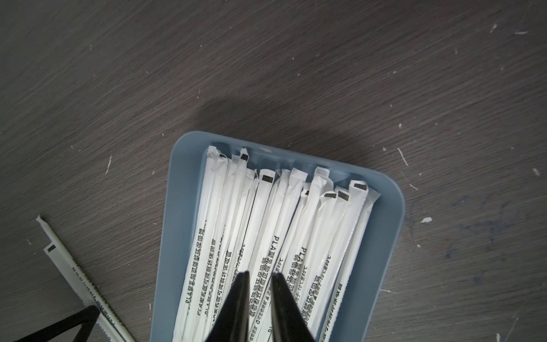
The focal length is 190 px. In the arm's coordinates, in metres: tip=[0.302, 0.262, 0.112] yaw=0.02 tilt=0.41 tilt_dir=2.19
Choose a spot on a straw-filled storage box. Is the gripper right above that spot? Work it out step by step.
Straw-filled storage box: at (384, 236)
Where the gripper would land: (290, 217)
Error right in the picture ~ 0.076 m
Error up in the picture ~ -0.004 m
Picture right, in the arm's axes = (cos(yaw), sin(yaw)) = (cos(0.02), sin(0.02)) = (1.000, 0.020)
Picture up, in the arm's axes = (-sin(yaw), cos(yaw)) = (-0.020, 1.000)
Move = error right * picture right + error up * picture up = 0.076 * (1.000, 0.020) + (-0.004) * (-0.020, 1.000) = (0.076, -0.002) m
Goal = tip + move = (0.302, 0.262) + (0.076, -0.002) = (0.378, 0.260) m
Length of the move = sqrt(0.076**2 + (-0.002)**2) = 0.076 m
Lined up (within 0.02 m)? 0.076 >= 0.02, so no
